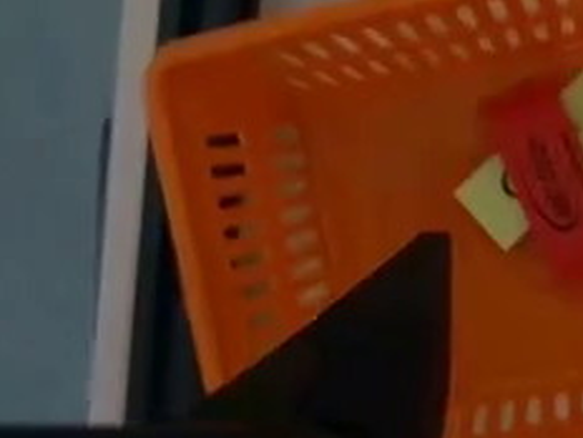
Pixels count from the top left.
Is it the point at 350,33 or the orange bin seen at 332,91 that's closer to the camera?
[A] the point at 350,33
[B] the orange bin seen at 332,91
A
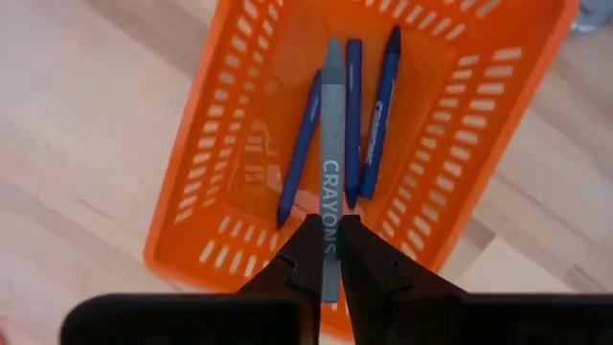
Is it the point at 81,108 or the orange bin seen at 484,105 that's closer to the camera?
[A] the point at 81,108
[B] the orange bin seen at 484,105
B
